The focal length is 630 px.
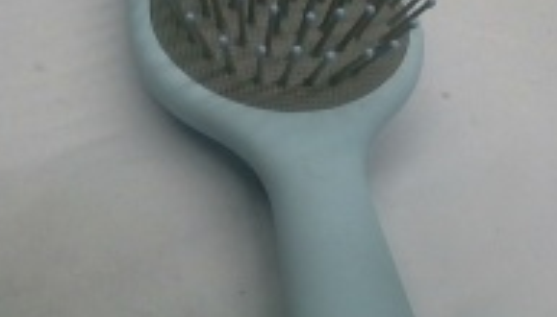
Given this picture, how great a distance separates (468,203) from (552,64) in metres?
0.057

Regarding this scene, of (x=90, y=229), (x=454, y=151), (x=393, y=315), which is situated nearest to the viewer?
(x=393, y=315)

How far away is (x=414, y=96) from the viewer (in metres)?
0.164

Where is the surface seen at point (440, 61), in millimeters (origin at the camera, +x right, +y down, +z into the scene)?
(44, -27, 172)

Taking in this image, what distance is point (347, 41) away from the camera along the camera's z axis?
133mm

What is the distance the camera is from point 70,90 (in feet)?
0.496

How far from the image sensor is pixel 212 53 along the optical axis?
0.431ft

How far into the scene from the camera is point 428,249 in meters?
0.140

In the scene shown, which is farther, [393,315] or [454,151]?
[454,151]

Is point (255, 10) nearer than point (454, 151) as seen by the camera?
Yes

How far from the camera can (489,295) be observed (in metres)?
0.136

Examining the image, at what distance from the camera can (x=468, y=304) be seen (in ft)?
0.440

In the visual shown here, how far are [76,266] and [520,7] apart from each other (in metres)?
0.146

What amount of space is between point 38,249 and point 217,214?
3.8 cm

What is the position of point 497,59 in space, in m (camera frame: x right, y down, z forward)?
(0.061, -0.028, 0.175)

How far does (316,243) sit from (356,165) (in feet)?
0.067

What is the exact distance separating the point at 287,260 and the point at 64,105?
2.69 inches

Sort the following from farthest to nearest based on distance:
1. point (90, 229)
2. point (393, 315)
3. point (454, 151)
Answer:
point (454, 151) > point (90, 229) > point (393, 315)

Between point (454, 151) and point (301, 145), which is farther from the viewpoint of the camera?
point (454, 151)

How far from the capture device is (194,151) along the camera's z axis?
0.146 m

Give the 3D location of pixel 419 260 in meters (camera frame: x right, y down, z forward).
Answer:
(0.031, 0.022, 0.138)

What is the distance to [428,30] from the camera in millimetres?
178

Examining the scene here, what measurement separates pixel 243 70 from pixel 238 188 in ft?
0.092
